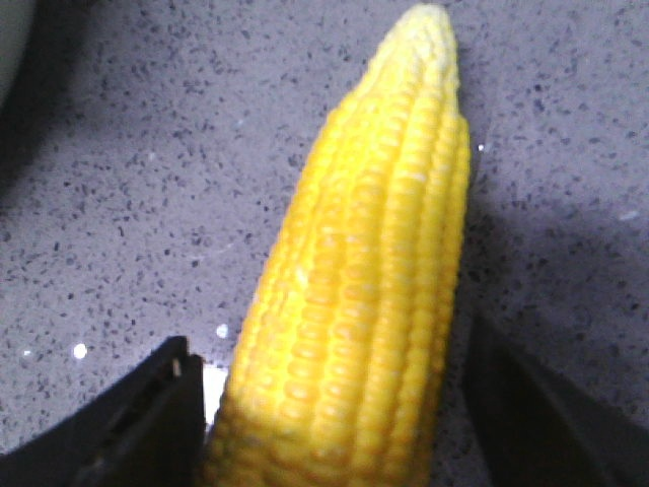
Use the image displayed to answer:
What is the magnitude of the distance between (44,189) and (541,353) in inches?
6.76

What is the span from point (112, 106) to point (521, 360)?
16.1 centimetres

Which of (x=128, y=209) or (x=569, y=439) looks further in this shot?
(x=128, y=209)

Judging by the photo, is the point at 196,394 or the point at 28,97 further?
the point at 28,97

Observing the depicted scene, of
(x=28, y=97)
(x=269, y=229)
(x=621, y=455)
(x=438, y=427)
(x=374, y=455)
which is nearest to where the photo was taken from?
(x=621, y=455)

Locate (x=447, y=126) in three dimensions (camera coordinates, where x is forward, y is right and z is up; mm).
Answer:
(124, 31, 26)

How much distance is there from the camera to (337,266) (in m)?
0.110

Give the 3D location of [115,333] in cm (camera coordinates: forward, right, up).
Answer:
(16.2, -6.6, -3.3)

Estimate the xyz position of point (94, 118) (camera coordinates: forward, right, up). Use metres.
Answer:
(0.184, -0.083, 0.041)

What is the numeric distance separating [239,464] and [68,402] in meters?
0.084

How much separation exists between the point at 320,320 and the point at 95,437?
0.157 feet

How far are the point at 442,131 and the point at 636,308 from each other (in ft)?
0.241

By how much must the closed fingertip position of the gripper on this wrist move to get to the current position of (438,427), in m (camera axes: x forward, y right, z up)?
(0.022, 0.029, -0.022)

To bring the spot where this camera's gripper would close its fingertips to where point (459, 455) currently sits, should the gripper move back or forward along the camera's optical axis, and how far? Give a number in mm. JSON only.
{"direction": "forward", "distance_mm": 20}

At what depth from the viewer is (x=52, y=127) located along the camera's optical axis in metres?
0.186

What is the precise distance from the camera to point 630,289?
0.139 metres

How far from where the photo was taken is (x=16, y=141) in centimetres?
18.7

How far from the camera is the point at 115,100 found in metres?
0.184

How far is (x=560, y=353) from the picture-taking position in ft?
0.452

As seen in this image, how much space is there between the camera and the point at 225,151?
0.561ft

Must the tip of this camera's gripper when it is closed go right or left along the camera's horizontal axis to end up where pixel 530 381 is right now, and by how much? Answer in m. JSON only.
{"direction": "right", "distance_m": 0.033}

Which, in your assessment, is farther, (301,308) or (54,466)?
(301,308)

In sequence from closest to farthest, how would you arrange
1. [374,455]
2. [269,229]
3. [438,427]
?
[374,455], [438,427], [269,229]

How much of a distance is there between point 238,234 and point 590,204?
10.7cm

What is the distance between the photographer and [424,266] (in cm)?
11.2

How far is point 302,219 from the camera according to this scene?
119 millimetres

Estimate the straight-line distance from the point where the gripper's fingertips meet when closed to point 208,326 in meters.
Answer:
0.056
